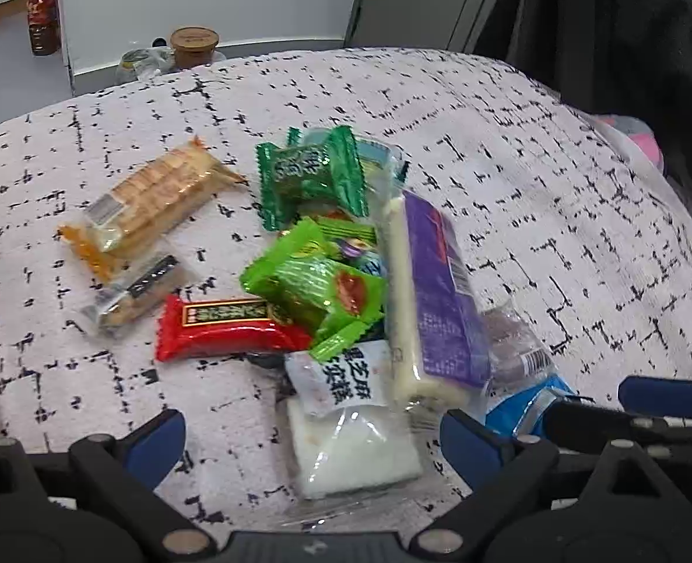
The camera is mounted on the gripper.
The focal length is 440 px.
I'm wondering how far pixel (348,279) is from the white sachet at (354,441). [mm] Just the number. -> 66
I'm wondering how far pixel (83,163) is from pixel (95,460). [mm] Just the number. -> 242
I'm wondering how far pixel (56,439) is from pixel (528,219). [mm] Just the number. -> 307
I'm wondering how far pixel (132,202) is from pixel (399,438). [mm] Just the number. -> 172
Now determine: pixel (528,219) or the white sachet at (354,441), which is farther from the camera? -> pixel (528,219)
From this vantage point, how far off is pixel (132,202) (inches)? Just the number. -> 8.0
